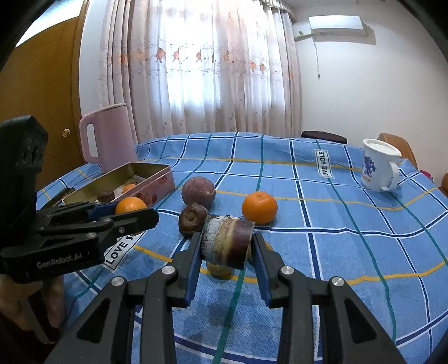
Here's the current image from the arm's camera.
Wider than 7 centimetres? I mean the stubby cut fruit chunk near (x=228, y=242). no
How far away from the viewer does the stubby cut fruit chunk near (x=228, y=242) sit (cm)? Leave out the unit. 9.8
